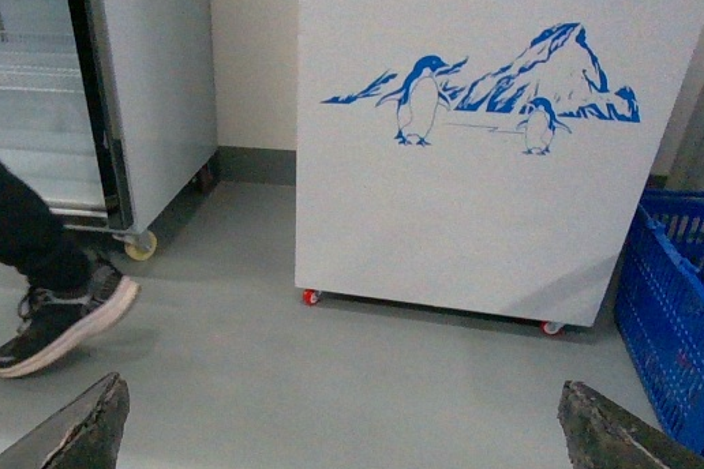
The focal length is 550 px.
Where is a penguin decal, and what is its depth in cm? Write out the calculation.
Position in the image: (420, 94)
Opposite edges: (397, 132), (441, 58)
Apparent span = √((441 − 397)² + (132 − 58)²) = 86 px
Real span ≈ 11.5 cm
Distance = focal length × real span ÷ apparent span = 550 × 11.5 ÷ 86 = 73.5 cm
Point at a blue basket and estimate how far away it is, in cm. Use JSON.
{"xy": [674, 295], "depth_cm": 75.8}
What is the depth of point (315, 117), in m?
0.83
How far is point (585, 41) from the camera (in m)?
0.69
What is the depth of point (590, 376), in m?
0.89
